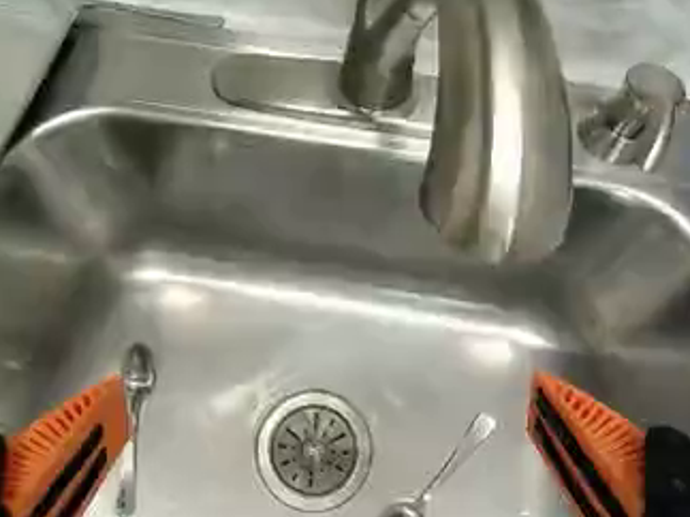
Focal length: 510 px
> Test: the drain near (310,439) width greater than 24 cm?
No.
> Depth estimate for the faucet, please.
16.2 cm.
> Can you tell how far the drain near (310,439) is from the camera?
51.8 cm.
